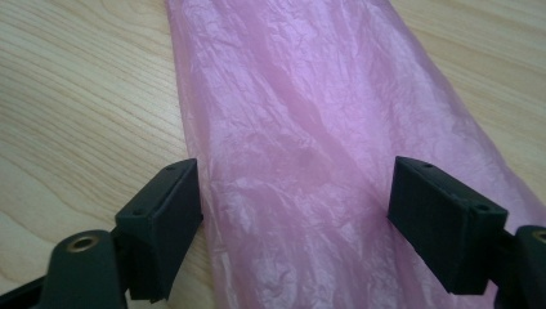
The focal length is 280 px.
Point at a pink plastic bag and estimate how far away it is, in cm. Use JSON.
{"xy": [309, 129], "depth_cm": 10.0}
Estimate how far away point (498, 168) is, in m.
0.112
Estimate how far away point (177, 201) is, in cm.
7.2
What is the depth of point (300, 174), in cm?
9.4
